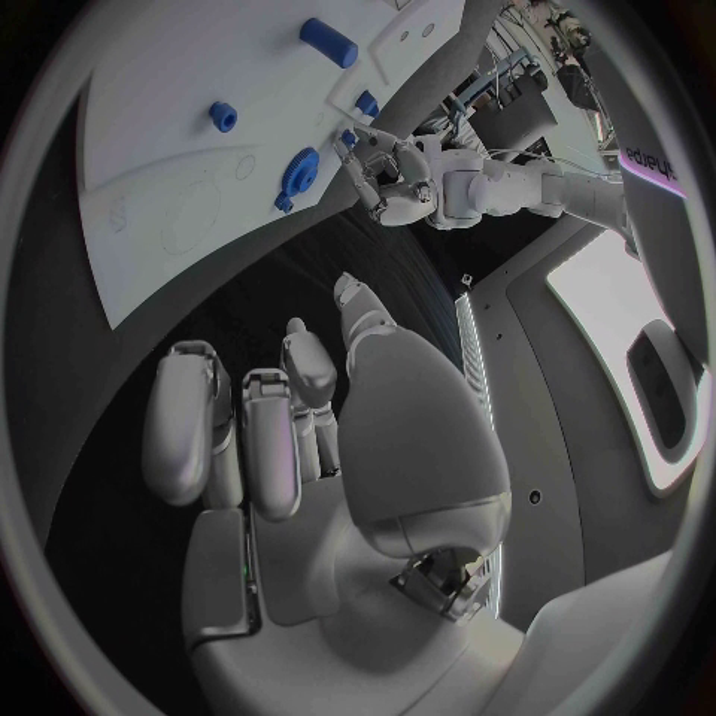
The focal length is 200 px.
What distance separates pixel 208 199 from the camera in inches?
5.02

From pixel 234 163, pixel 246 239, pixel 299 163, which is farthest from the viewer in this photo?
pixel 246 239

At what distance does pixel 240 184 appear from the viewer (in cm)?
15.1

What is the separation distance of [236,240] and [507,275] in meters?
3.194

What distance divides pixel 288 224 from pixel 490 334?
2.557m

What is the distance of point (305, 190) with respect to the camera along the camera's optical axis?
0.234 metres

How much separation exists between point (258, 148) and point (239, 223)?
0.269 ft

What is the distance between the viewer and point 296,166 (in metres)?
0.194

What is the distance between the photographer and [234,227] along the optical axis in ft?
0.635

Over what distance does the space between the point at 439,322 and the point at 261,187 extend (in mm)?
2014

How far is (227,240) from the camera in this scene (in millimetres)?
199

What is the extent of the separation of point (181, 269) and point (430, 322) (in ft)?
5.822

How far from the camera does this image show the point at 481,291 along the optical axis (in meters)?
2.604

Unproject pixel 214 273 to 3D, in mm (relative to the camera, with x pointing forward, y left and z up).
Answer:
(226, 187, 91)

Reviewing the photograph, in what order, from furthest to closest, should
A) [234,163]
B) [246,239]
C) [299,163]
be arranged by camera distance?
[246,239]
[299,163]
[234,163]

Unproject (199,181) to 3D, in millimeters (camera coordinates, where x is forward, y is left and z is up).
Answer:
(105, 119, 109)

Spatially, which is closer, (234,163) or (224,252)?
(234,163)

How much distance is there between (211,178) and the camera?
11.4 cm

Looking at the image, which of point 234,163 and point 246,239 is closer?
point 234,163

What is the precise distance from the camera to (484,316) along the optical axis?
2.346 m

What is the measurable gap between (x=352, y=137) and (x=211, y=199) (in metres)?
0.193

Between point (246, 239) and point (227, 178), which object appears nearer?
point (227, 178)

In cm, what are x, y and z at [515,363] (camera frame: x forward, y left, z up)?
(168.1, -169.6, -5.1)
